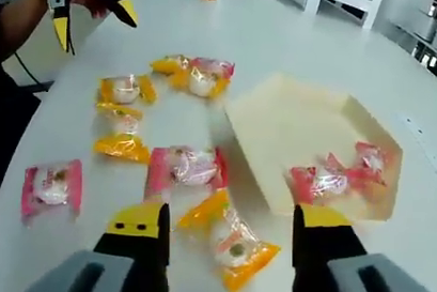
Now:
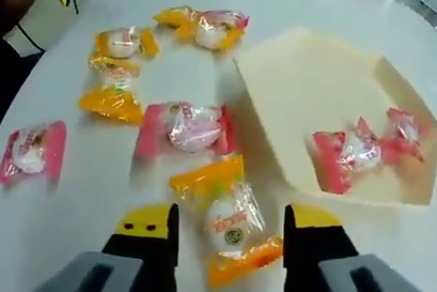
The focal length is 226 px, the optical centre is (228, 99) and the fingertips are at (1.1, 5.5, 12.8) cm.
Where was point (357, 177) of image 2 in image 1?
[327, 201]
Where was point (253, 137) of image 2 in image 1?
[242, 173]
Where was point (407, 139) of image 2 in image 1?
[371, 168]
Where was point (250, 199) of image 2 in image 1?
[241, 221]
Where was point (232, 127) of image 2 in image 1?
[225, 166]
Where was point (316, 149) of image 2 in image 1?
[293, 181]
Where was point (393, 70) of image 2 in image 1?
[361, 108]
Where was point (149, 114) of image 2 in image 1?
[154, 156]
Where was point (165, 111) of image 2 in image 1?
[169, 154]
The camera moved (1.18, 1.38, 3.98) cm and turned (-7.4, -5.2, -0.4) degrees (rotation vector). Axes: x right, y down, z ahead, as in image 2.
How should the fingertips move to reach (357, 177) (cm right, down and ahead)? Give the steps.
Same point in image 1: (327, 201)
Lens distortion: too large to triangulate
Depth: about 13.5 cm
Right of the camera: about 9.2 cm
Down from the camera: about 5.5 cm
From the fingertips = (right, down, depth) - fingertips = (9.2, 5.5, 13.5) - (1.1, 5.5, 12.8) = (8.1, 0.0, 0.7) cm
Would the fingertips close on that exact spot? no
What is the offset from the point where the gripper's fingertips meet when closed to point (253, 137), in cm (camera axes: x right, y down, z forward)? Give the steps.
Same point in image 1: (242, 173)
Lens distortion: small
With the camera's turn undone = (242, 173) rotated by (7.4, 5.2, 0.4) degrees = (262, 143)
Parallax in x = 262 - 253 = 9 px, too small to triangulate
Depth: about 16.7 cm
Right of the camera = (x - centre x) * depth / focal length = (253 - 228) * 16.7 / 226 = 1.8 cm
Down from the camera = (y - centre y) * depth / focal length = (137 - 99) * 16.7 / 226 = 2.8 cm
From the fingertips = (right, down, depth) - fingertips = (1.8, 2.8, 16.7) - (1.1, 5.5, 12.8) = (0.7, -2.7, 3.9) cm
Would the fingertips close on that exact spot? no
